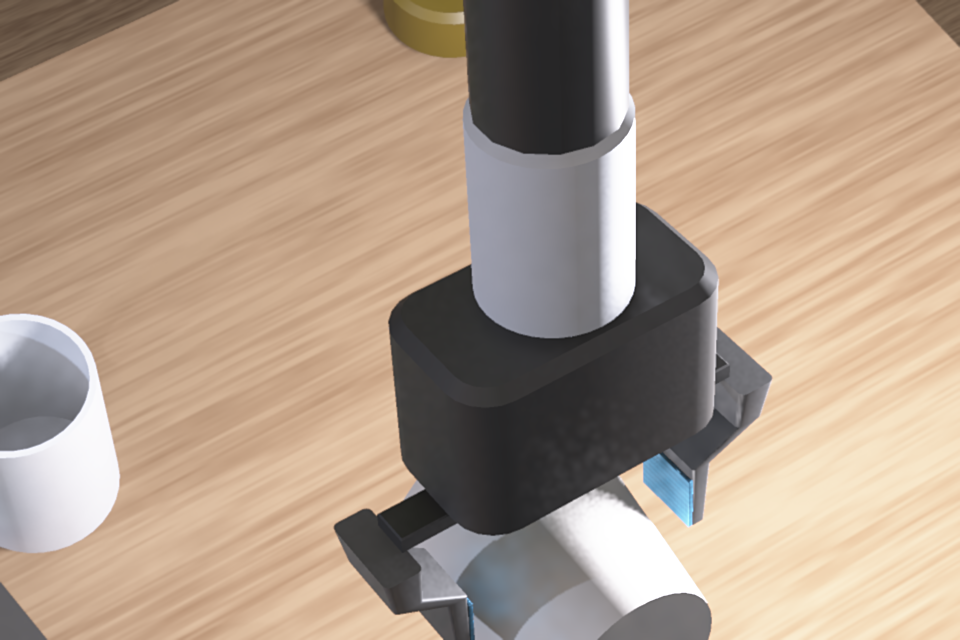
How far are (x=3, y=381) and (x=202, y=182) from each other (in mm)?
167

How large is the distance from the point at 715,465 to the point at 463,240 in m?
0.17

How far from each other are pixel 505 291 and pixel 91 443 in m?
0.45

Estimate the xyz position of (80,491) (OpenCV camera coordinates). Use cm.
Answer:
(-17.6, 7.6, 105.3)

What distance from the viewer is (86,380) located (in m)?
1.06

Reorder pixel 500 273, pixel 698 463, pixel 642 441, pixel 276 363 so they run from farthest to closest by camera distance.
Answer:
pixel 276 363 > pixel 698 463 > pixel 642 441 > pixel 500 273

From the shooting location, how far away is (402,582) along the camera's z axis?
26.26 inches

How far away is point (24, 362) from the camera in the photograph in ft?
3.52

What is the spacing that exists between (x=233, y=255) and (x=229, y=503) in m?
0.14

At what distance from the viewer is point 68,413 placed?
110.7cm

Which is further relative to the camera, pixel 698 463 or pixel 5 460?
pixel 5 460

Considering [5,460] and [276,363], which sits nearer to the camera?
[5,460]

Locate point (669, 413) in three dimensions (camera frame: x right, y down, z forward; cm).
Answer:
(5.4, 2.6, 67.6)

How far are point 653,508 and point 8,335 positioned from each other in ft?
0.99

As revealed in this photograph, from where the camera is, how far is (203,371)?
3.716 ft

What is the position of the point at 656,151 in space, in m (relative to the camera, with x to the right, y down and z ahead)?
(0.089, -0.085, 1.208)

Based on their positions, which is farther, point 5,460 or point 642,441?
point 5,460

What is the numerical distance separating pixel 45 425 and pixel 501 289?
0.53 m

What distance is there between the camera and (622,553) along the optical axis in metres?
0.71

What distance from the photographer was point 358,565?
26.83 inches

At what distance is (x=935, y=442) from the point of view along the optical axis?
44.02 inches

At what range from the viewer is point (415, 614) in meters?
1.07

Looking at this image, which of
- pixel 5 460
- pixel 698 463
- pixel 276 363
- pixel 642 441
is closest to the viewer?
pixel 642 441
